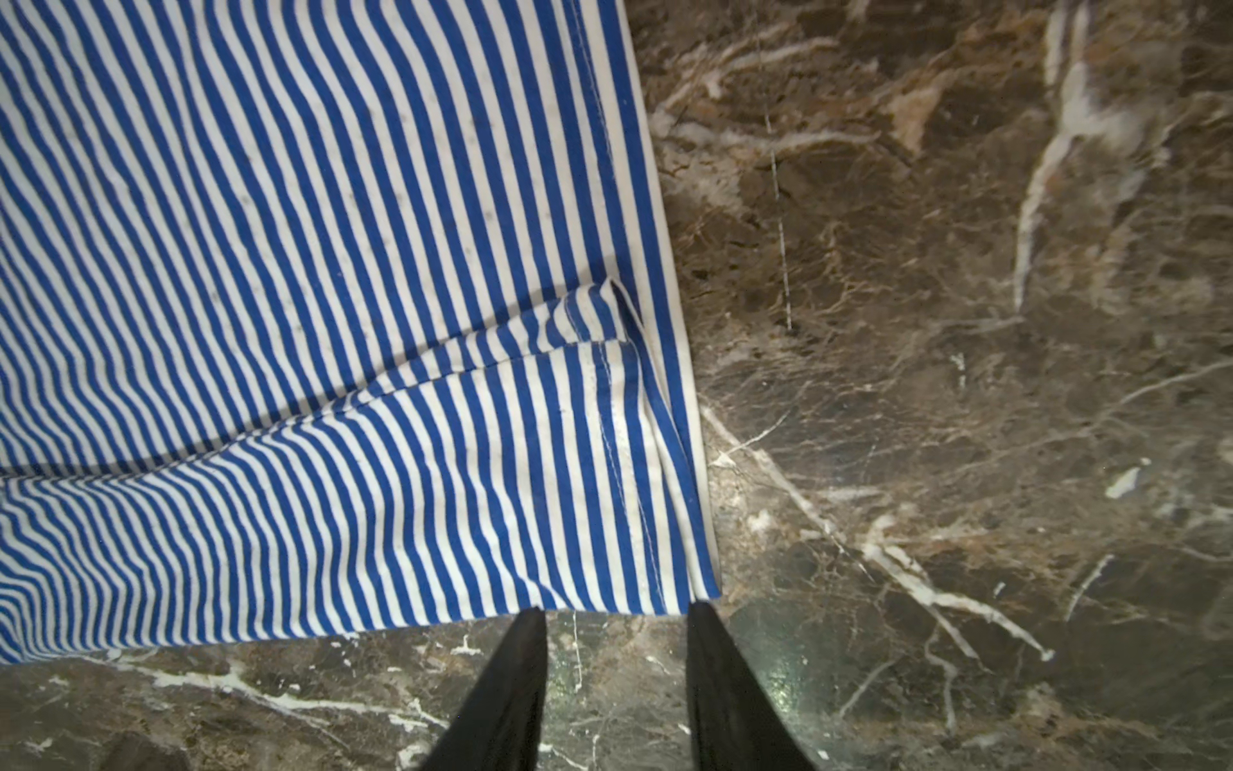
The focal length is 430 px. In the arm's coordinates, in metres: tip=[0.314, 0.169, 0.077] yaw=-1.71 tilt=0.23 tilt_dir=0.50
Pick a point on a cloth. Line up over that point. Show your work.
Cloth: at (349, 413)
Going straight down, the gripper lands at: (642, 480)
Offset right in the picture ≈ -0.111 m
Offset up in the picture ≈ 0.020 m
Picture right, in the arm's axes = (cos(yaw), sin(yaw)) = (cos(-1.71), sin(-1.71)) = (-0.139, -0.990)
Picture up, in the arm's axes = (-sin(yaw), cos(yaw)) = (0.990, -0.139)
Move = offset right × picture right + offset up × picture up = -0.111 × (-0.139, -0.990) + 0.020 × (0.990, -0.139) = (0.035, 0.107) m
New position = tip + move = (0.314, 0.169) + (0.035, 0.107) = (0.349, 0.276) m
Length of the move = √(0.035² + 0.107²) = 0.113 m
Lined up before the move (within 0.02 m)? 0.113 ≥ 0.02, so no
